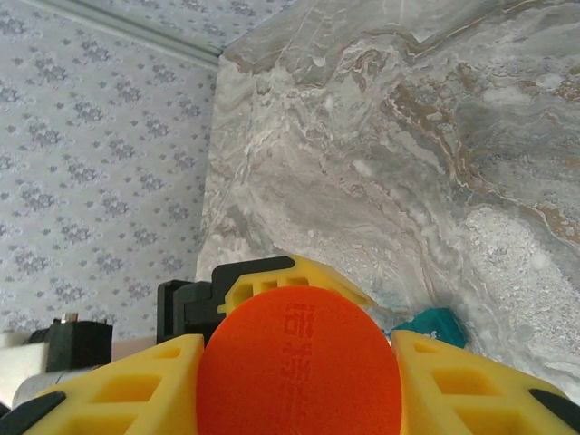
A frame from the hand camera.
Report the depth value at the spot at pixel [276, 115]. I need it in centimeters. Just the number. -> 55.8
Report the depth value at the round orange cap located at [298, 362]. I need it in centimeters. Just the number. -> 7.8
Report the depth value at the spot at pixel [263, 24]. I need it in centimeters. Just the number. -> 62.0
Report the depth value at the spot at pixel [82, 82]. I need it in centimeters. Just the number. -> 66.0
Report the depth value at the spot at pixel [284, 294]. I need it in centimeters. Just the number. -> 8.3
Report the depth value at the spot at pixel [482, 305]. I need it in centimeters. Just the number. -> 29.2
